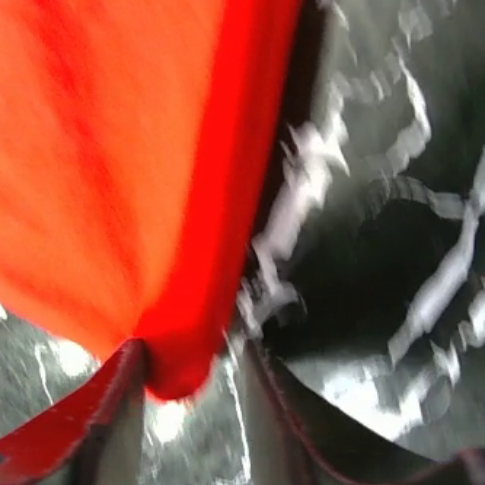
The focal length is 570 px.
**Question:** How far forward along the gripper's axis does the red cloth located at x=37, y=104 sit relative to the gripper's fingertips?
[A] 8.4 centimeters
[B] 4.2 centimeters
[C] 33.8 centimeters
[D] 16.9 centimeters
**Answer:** B

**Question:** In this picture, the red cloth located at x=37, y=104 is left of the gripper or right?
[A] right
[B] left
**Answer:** B

